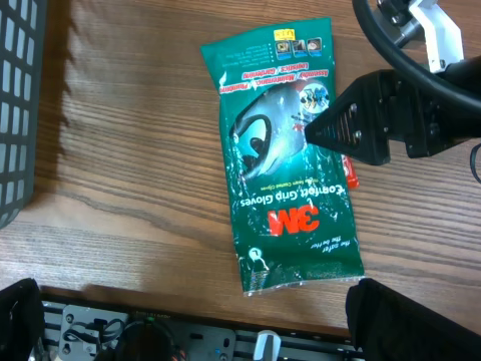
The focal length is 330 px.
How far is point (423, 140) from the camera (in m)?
0.22
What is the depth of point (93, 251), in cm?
39.1
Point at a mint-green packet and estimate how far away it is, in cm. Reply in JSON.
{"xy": [272, 64], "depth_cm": 34.0}
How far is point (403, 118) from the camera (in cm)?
22.5
